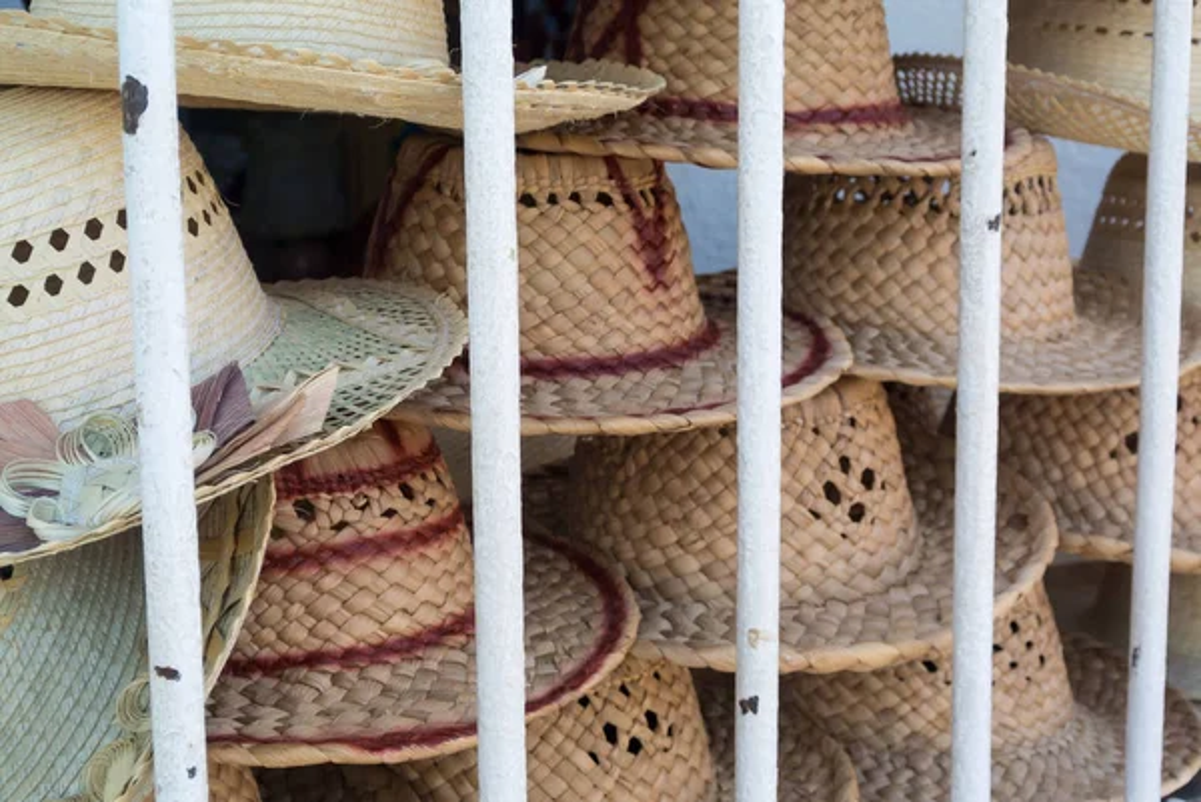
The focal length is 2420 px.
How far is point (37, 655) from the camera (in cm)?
126.3
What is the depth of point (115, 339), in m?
1.23
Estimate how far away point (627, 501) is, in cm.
159.4
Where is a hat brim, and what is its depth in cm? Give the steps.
Pixel: (653, 385)
Opposite edges: (397, 417), (849, 349)
Apparent span = √((849 − 397)² + (417 − 349)²) = 457 px
Real span ≈ 27.8 cm
Distance from the camera = focal length × real span / apparent span = 2420 × 27.8 / 457 = 147.2 cm
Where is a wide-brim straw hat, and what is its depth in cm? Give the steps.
Pixel: (825, 535)
Opposite edges: (529, 511), (1053, 551)
Apparent span = √((1053 − 529)² + (551 − 511)²) = 526 px
Real span ≈ 34.5 cm
Distance from the camera = focal length × real span / apparent span = 2420 × 34.5 / 526 = 158.7 cm
